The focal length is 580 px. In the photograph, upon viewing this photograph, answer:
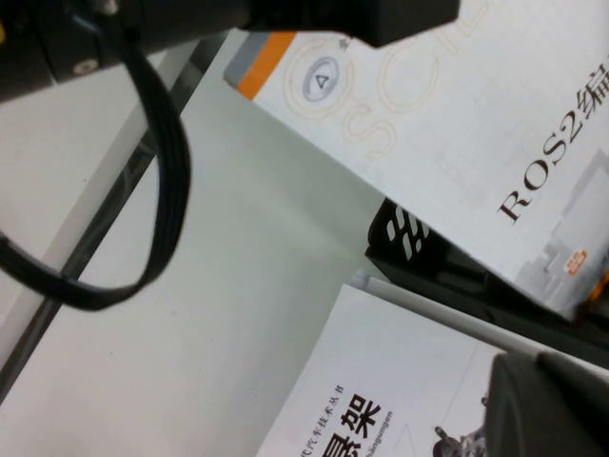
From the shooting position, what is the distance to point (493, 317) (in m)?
0.35

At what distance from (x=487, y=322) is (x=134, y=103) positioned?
0.51 meters

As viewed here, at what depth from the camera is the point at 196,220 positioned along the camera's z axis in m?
0.58

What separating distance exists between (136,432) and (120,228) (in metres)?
0.22

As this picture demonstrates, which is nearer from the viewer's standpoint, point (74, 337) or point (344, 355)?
point (344, 355)

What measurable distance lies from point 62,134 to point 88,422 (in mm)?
375

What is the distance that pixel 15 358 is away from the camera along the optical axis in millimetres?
636

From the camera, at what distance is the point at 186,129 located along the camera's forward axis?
2.100 feet

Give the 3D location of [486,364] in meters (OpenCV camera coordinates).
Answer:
(0.112, 0.075, 0.354)

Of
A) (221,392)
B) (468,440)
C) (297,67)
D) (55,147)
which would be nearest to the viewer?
(297,67)

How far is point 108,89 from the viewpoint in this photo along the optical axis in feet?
2.41

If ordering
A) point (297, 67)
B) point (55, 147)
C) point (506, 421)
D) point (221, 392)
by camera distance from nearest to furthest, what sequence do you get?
1. point (506, 421)
2. point (297, 67)
3. point (221, 392)
4. point (55, 147)

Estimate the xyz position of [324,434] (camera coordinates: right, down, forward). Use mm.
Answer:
(15, 127, 380)

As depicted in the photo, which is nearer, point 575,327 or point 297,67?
point 297,67

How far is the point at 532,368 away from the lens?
0.11m

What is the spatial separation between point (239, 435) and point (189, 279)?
6.28 inches

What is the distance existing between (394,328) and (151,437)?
0.833ft

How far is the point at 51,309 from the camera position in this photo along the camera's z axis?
638 mm

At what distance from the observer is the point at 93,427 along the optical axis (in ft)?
1.78

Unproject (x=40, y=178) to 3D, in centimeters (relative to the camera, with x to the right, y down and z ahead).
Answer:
(-32.6, -7.8, 72.6)

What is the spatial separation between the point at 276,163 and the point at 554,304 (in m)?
0.30

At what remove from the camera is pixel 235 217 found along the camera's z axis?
1.840 ft

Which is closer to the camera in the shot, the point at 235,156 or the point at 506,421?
the point at 506,421
